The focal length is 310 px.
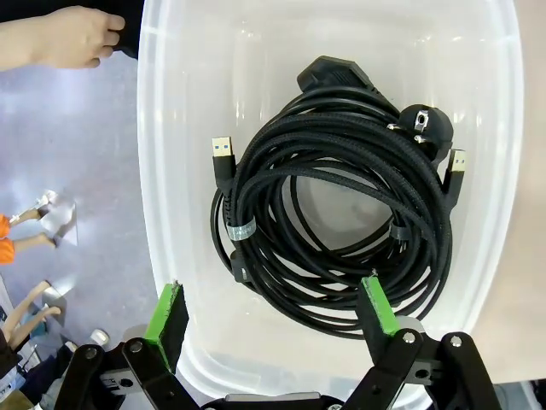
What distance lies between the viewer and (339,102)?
0.594ft

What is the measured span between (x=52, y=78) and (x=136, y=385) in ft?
6.17

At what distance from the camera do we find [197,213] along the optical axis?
22.7cm

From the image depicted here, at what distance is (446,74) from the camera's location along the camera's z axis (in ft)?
0.71

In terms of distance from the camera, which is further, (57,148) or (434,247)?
(57,148)

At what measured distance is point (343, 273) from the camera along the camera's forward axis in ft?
0.76

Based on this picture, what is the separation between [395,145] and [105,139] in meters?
1.51

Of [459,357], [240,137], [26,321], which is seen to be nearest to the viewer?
[459,357]

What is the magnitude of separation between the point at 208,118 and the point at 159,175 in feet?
0.21

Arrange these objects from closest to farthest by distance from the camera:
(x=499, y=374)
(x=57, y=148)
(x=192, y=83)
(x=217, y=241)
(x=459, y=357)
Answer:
(x=459, y=357)
(x=192, y=83)
(x=217, y=241)
(x=499, y=374)
(x=57, y=148)

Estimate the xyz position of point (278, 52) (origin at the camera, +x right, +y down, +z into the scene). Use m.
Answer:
(0.005, -0.130, 0.233)

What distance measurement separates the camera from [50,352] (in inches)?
87.81

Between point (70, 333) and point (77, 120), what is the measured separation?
172.7 cm

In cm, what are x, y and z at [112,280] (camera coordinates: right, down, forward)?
(-95.0, 41.7, 163.6)

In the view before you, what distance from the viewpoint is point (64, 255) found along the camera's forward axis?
1.70 m

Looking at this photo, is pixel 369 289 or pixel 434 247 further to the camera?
pixel 434 247

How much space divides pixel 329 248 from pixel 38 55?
0.41 m

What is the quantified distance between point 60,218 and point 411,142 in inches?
79.06

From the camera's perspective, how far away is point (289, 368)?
35.3 centimetres

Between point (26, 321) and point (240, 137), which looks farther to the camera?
point (26, 321)

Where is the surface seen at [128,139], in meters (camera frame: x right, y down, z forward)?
(-0.670, -0.328, 1.310)

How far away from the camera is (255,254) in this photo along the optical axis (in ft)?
0.72

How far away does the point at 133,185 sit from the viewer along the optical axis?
138.2 centimetres
